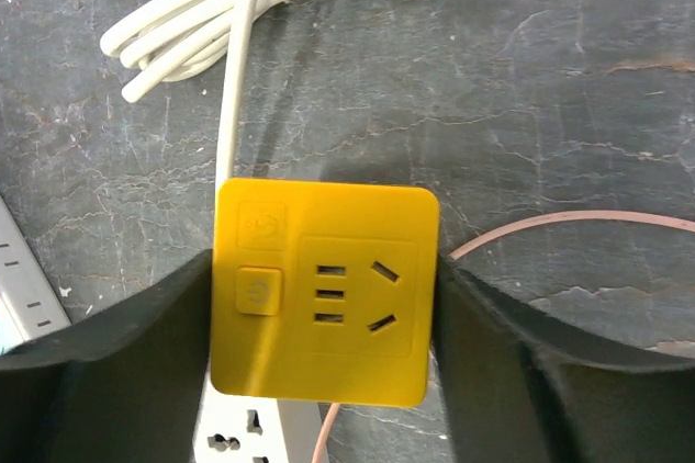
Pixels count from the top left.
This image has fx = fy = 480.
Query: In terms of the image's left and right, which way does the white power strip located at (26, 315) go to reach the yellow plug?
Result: right
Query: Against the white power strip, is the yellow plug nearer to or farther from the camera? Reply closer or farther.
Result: closer
